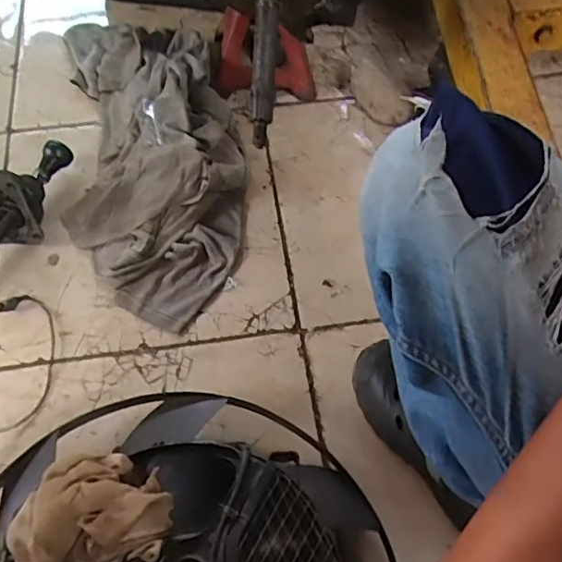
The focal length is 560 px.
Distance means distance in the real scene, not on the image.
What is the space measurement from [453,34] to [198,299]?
1.761ft

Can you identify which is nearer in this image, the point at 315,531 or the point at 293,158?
the point at 315,531

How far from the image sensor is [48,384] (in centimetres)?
69.6

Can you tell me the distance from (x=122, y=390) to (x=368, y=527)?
334 mm

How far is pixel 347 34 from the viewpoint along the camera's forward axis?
99.7cm

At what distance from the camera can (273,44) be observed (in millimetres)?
625

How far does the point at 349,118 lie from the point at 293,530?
639mm

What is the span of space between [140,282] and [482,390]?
0.507 metres

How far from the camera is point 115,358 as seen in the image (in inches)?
28.30

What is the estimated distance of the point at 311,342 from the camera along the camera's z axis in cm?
73.6

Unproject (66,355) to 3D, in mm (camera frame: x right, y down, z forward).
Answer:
(-274, 95, 713)

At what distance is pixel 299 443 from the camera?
2.175 ft

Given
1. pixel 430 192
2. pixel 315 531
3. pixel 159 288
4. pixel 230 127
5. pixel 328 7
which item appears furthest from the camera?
pixel 230 127

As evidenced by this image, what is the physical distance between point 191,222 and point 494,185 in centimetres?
52.2

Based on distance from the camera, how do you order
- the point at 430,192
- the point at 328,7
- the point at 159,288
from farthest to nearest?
the point at 159,288, the point at 328,7, the point at 430,192

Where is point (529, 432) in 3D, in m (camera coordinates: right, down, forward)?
(0.162, 0.098, 0.362)

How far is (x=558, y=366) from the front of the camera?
352 mm

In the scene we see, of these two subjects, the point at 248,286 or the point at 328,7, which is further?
the point at 248,286

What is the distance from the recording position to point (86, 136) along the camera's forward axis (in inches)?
33.85

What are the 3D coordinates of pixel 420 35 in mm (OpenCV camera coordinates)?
(242, -427, 976)

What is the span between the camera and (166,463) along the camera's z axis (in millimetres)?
566

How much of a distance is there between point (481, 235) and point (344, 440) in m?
0.400

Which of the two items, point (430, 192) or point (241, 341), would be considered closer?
point (430, 192)
